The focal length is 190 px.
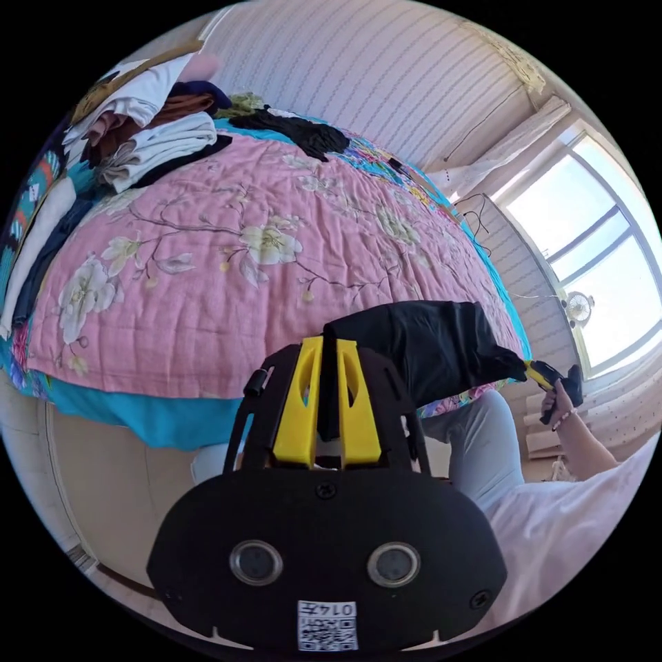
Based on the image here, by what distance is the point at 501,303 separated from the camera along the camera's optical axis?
2.345 ft

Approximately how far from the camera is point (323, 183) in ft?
1.37

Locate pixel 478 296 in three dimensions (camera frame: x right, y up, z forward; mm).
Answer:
(499, 144, 554)

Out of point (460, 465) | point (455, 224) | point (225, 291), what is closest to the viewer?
point (225, 291)

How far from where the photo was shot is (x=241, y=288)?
0.22m

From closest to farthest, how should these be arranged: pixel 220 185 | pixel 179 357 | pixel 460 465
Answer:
pixel 179 357
pixel 220 185
pixel 460 465

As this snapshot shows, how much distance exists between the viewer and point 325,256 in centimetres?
30.2

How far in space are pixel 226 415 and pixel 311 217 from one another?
1.157ft

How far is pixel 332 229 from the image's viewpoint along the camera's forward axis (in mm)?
341

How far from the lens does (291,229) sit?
29.0cm

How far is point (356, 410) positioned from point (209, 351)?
0.590 ft

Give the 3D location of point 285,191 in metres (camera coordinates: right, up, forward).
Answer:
(-0.103, 0.305, 0.330)

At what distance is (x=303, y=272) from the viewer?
0.883 feet

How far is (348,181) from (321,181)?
0.11 m

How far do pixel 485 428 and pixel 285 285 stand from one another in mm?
525

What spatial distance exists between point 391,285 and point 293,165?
1.425ft

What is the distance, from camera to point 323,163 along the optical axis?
1.547 ft

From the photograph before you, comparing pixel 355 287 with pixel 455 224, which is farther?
pixel 455 224

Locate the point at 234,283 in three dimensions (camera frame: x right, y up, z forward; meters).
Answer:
(-0.124, 0.067, 0.216)

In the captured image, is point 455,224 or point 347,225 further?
point 455,224

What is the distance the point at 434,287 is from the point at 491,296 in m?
0.49

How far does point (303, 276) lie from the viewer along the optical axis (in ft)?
0.87

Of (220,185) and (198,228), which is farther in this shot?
(220,185)
